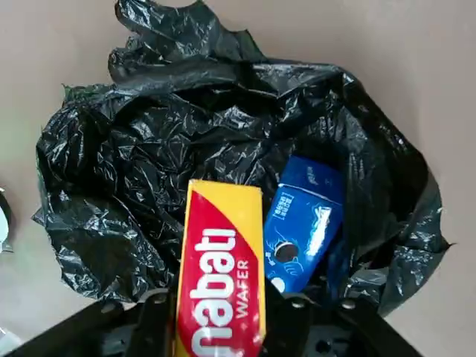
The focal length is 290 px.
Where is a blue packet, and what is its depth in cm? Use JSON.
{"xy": [303, 222], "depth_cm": 22.2}
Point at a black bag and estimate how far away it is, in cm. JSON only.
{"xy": [197, 107], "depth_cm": 23.1}
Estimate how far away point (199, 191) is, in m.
0.11
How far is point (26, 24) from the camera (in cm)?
27.9
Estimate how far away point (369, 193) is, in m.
0.18
